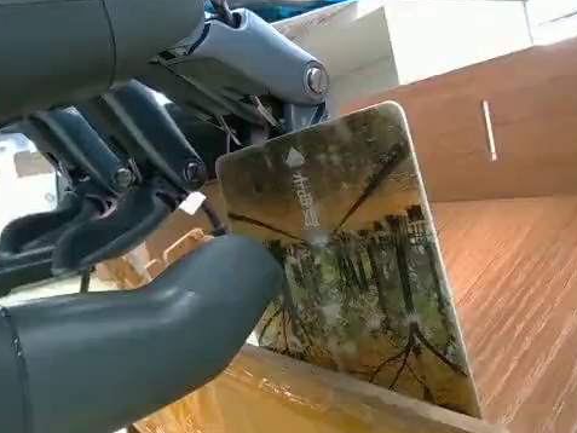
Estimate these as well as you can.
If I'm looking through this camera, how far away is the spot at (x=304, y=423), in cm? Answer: approximately 11.0 centimetres
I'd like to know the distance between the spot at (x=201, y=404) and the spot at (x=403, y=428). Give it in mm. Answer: approximately 84 millimetres
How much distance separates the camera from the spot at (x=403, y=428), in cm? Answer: approximately 8.6 centimetres
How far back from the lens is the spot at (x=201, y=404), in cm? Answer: approximately 15.5 centimetres
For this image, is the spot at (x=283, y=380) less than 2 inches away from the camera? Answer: nope
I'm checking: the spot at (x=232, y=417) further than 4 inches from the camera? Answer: yep
